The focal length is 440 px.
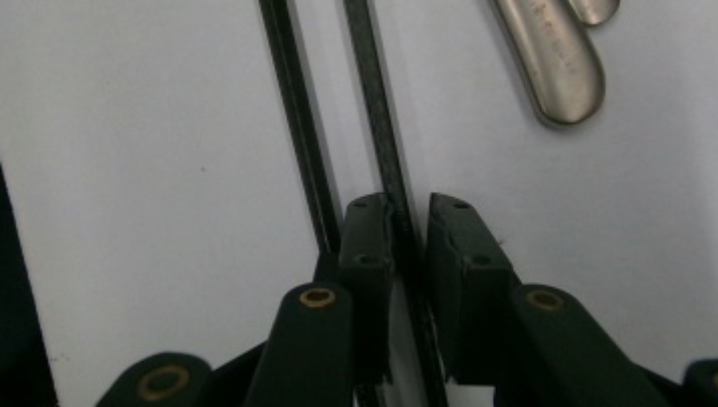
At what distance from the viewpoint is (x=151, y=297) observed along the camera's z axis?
10.9cm

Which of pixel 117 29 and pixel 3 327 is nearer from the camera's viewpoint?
pixel 117 29

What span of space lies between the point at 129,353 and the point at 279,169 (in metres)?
0.060

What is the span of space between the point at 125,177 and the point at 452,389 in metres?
0.092

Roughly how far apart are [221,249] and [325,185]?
0.030 m

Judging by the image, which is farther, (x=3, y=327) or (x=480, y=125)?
(x=3, y=327)

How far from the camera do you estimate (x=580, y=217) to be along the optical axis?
0.104 meters

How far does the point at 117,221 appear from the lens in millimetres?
109

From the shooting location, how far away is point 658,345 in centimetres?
10.5

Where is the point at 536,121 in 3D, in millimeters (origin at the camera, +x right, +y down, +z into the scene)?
(43, -20, 105)

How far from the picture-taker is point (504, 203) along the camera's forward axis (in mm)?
105

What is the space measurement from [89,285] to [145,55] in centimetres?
5.9

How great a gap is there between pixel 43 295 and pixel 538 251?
12.3cm

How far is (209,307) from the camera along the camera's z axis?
108 millimetres

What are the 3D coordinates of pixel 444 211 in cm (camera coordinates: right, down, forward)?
(1.7, 0.2, 8.5)

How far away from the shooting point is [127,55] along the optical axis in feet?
0.353

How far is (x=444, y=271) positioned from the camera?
7.7 cm

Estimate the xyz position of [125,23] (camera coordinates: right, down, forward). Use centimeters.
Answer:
(-5.8, -4.5, 10.7)

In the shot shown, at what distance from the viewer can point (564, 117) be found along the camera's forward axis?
10.2cm

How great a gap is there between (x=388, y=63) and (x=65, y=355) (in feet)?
0.357

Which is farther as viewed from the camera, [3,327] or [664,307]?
[3,327]
